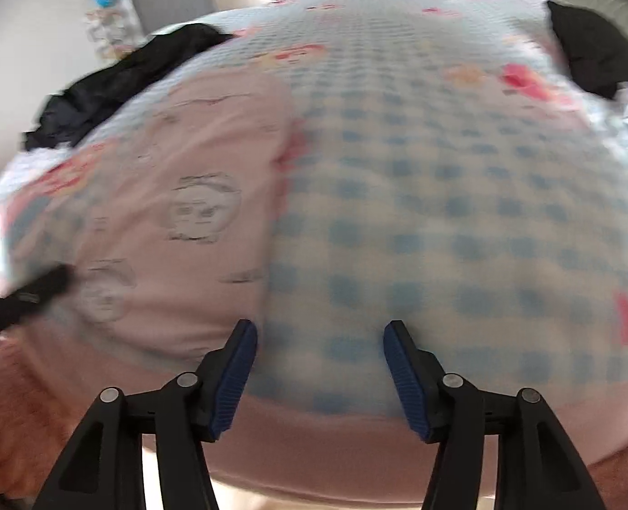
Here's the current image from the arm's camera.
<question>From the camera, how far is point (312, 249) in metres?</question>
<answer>That's 0.131 metres.</answer>
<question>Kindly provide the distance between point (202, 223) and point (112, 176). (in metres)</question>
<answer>roughly 0.157 metres</answer>
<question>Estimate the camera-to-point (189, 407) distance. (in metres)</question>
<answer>It's roughly 0.064 metres from the lens.</answer>
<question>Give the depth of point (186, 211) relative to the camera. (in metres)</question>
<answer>About 0.134 metres.</answer>
